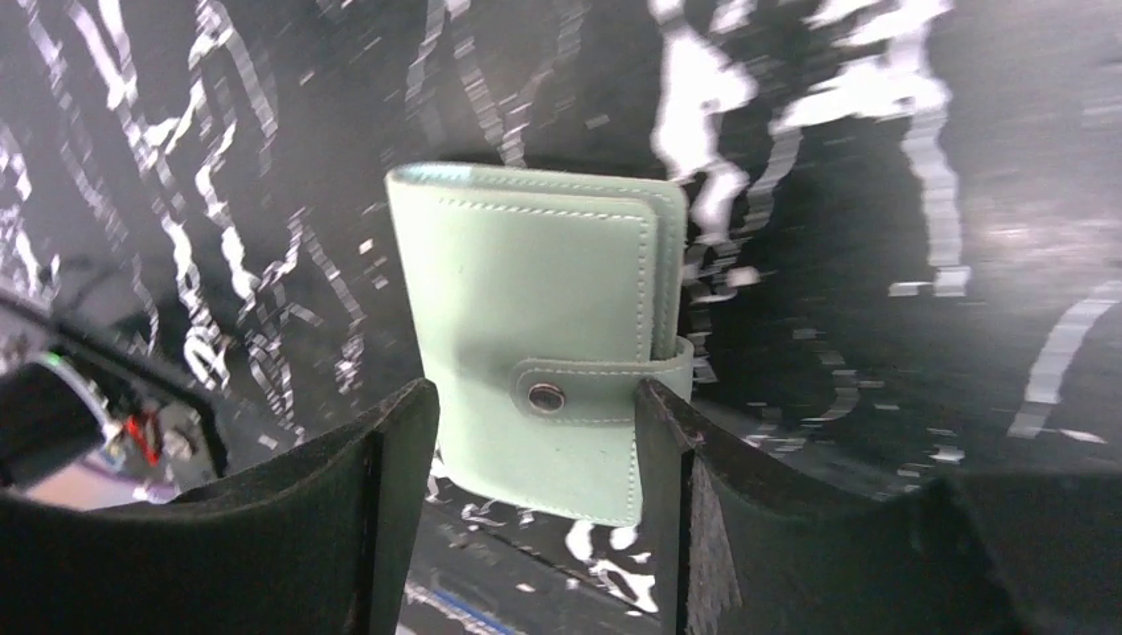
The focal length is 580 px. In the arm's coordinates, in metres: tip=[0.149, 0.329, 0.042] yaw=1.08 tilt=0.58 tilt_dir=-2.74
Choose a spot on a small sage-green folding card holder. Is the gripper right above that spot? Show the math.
Small sage-green folding card holder: at (529, 291)
Going straight down, the gripper lands at: (542, 379)
Gap right in the picture ~ -0.005 m
Gap up in the picture ~ 0.024 m
Picture right, in the arm's axes = (cos(yaw), sin(yaw)) = (cos(1.08), sin(1.08)) = (0.471, 0.882)
Picture up, in the arm's axes = (-sin(yaw), cos(yaw)) = (-0.882, 0.471)
Move = gap right * picture right + gap up * picture up = -0.005 * (0.471, 0.882) + 0.024 * (-0.882, 0.471) = (-0.024, 0.007) m
New position = tip + move = (0.149, 0.329) + (-0.024, 0.007) = (0.125, 0.336) m
Length of the move = sqrt((-0.024)**2 + 0.007**2) = 0.025 m
Lined up (within 0.02 m)? 0.025 >= 0.02, so no
